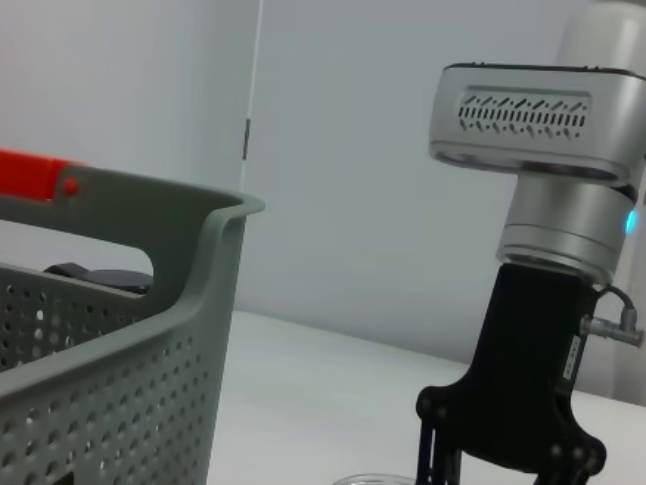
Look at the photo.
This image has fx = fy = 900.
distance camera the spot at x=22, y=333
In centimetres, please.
48.2
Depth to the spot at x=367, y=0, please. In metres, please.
0.888
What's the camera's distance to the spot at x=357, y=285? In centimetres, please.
93.6
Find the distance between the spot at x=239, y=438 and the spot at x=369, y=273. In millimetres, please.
336
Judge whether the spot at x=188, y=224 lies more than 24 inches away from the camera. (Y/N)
N
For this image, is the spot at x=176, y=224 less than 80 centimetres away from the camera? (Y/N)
Y
